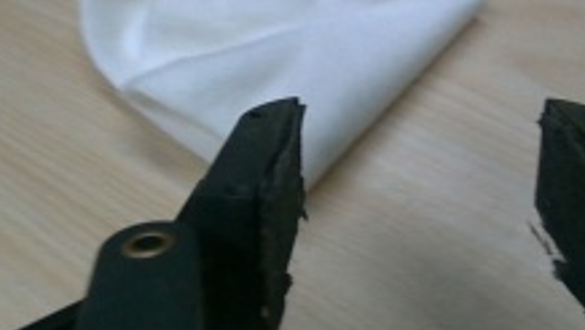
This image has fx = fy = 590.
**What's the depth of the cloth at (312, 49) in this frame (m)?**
0.148 m

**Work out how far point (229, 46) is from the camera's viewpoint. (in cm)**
15.6 cm

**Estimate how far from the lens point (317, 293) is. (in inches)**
5.4 in

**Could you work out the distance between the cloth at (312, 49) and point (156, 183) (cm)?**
5.4 cm

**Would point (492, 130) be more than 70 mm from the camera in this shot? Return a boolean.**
true

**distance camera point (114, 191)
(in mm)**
162 mm

